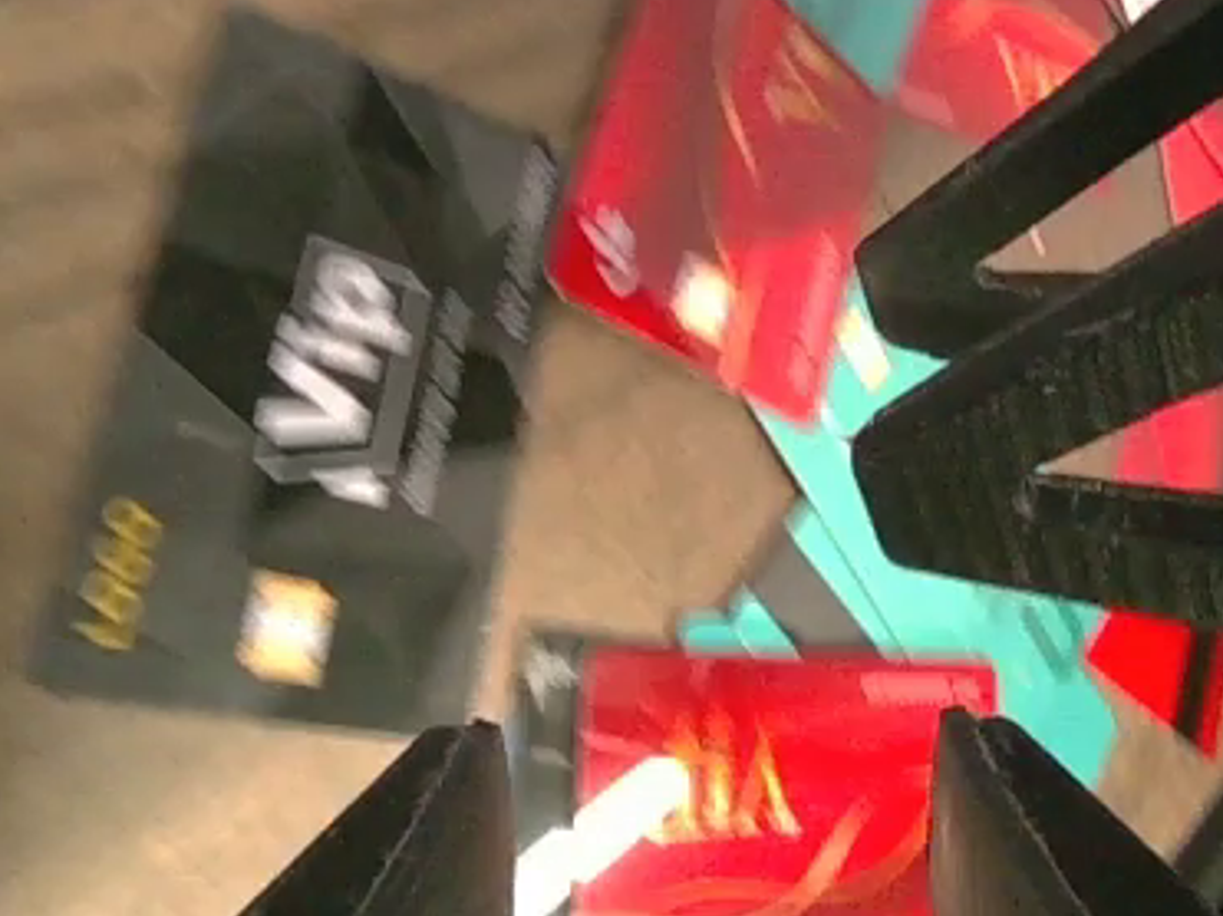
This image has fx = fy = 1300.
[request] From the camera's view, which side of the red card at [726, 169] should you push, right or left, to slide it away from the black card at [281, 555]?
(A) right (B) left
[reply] (B)
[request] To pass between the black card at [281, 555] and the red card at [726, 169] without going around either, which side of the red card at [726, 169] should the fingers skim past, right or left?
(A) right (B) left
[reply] (B)
